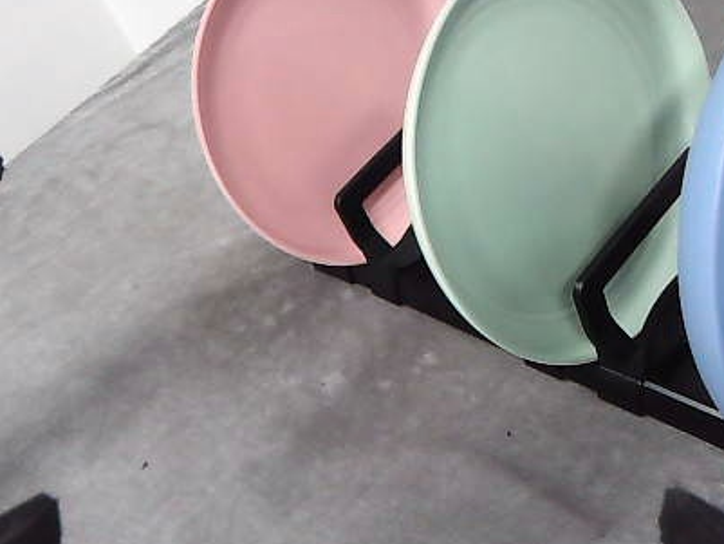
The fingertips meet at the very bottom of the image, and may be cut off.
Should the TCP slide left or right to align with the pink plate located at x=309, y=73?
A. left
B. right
A.
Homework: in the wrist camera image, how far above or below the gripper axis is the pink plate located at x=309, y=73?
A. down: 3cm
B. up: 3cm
B.
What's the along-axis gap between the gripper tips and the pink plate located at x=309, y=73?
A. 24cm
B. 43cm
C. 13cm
B.
